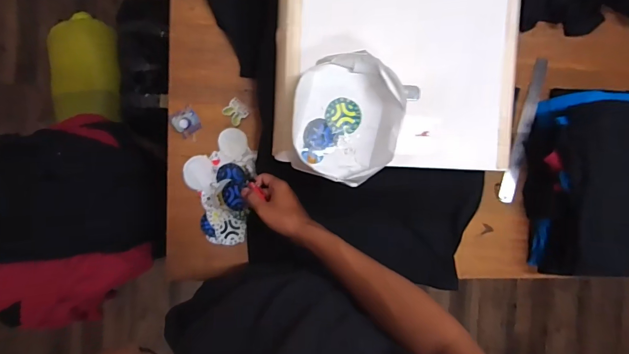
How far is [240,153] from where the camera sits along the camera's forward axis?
70.6 centimetres

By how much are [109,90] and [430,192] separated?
1162 millimetres

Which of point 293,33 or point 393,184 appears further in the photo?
point 393,184

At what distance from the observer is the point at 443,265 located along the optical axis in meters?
0.767

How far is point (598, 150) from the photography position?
2.311 ft

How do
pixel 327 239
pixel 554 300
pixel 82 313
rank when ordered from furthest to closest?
pixel 554 300, pixel 82 313, pixel 327 239

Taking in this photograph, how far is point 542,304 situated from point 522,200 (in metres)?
1.222

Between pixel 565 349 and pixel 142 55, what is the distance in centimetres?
220.3

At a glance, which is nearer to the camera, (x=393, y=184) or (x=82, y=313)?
(x=393, y=184)

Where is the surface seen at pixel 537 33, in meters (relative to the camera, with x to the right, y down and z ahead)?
(0.485, -0.312, 0.848)

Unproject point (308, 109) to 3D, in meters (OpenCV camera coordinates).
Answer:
(-0.011, -0.105, 0.573)

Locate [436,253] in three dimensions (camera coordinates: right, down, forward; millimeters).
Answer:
(248, 157, 760)

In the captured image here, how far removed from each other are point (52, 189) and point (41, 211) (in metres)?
0.057

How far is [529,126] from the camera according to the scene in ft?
2.767

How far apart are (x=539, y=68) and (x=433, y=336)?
27.54 inches

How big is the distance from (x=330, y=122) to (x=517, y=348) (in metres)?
1.664

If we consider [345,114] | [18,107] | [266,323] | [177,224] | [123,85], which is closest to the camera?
[266,323]

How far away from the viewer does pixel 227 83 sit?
70.9 cm

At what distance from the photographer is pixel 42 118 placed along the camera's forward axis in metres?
1.417

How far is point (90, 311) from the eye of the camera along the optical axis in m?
0.856

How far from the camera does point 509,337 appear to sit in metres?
1.697

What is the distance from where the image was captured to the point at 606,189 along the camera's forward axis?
27.59 inches

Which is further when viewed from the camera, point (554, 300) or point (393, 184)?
point (554, 300)
